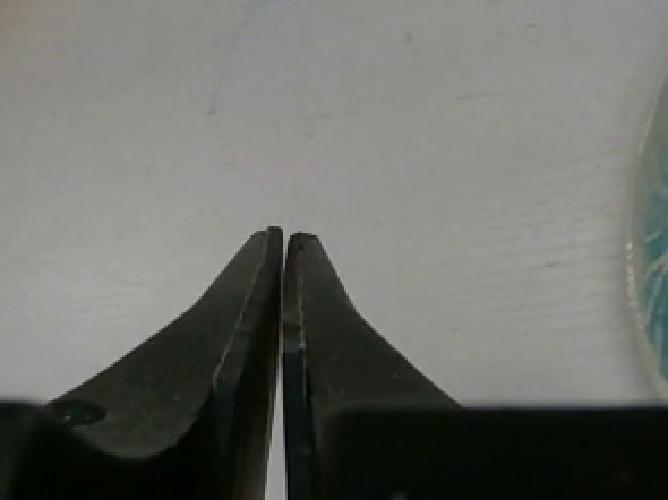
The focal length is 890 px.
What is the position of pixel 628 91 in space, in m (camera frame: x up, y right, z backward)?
(0.048, 0.090, -0.269)

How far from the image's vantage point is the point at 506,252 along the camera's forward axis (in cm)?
27.7

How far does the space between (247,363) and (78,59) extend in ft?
0.931

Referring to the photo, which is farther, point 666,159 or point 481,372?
point 481,372

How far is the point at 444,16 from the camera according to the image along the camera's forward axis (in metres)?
0.293

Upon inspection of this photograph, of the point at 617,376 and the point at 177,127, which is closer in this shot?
the point at 617,376

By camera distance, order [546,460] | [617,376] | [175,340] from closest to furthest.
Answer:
[546,460] < [175,340] < [617,376]

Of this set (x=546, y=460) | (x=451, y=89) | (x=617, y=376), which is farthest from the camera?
(x=451, y=89)

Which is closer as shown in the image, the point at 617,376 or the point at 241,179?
the point at 617,376

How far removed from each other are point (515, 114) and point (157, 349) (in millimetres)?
207

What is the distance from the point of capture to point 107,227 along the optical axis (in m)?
0.331

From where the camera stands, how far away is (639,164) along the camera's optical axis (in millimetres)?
241

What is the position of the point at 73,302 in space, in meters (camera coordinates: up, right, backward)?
(-0.019, -0.097, -0.332)

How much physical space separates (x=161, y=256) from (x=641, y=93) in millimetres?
172

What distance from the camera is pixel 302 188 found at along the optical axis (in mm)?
304

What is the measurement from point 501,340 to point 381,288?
0.042m

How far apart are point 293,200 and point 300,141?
0.82 inches

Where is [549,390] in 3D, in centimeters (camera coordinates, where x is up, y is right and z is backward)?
(-4.1, 6.3, -26.8)

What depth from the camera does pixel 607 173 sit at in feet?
0.881

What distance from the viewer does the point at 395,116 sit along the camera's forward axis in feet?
0.970

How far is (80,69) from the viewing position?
1.133 feet

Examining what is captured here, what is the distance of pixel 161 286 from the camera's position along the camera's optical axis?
0.320 meters
